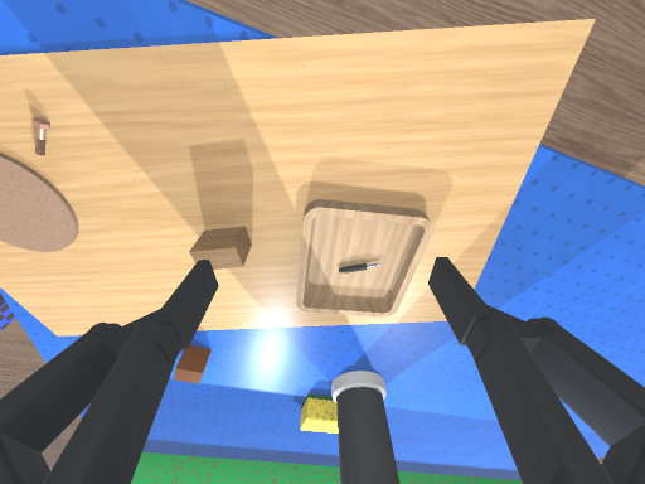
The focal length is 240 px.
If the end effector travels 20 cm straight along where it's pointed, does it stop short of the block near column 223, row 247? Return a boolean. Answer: False
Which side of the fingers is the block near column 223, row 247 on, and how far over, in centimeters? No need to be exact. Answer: 8 cm left to line up with the block near column 223, row 247.
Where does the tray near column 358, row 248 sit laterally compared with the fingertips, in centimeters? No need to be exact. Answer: 4 cm right.
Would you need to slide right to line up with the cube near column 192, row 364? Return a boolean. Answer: False
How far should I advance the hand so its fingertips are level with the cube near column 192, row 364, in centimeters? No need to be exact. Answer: About 9 cm.
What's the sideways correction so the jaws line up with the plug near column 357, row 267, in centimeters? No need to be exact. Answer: Maybe 4 cm right.
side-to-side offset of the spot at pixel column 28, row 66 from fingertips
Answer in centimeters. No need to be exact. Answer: Should be 19 cm left.
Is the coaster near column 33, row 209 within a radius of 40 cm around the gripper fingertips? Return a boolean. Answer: True
